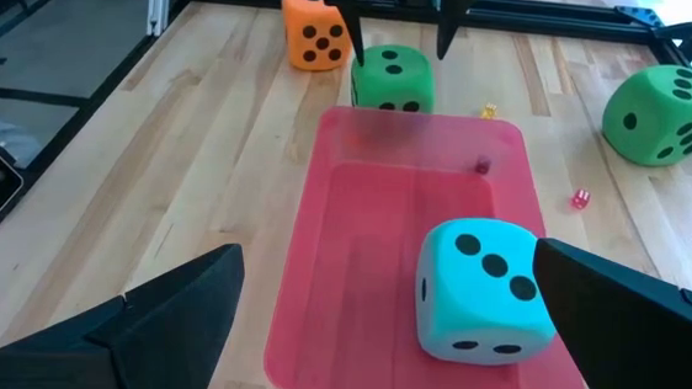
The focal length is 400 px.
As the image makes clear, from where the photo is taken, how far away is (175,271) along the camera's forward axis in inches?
3.46

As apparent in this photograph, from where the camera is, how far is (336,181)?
40.7cm

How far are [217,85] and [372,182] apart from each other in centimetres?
24.9

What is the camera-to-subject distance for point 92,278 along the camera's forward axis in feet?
1.099

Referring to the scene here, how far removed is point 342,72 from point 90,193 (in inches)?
12.74

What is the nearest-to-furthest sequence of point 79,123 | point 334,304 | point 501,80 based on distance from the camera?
1. point 334,304
2. point 79,123
3. point 501,80

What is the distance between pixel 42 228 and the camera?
366 millimetres

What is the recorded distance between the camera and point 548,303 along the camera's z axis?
10.0cm

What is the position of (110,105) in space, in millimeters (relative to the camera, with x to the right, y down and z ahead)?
(-278, -105, 480)

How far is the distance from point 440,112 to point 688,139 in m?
0.257

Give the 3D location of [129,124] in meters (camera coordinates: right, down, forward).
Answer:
(-0.243, -0.078, 0.458)

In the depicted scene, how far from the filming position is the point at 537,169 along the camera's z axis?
424mm

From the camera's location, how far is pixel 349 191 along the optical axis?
0.399 metres

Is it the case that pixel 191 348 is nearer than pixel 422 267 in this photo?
Yes

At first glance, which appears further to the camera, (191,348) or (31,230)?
(31,230)

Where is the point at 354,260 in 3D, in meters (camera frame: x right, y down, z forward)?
(0.007, 0.057, 0.349)

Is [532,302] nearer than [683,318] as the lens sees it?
No

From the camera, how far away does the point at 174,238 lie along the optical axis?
1.186 feet

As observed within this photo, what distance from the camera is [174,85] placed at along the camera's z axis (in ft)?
1.666

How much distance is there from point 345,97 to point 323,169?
0.420 ft

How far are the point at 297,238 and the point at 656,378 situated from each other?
30.5 centimetres

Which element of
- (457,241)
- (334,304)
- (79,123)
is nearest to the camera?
(457,241)

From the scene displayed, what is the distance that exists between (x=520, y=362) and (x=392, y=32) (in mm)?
486
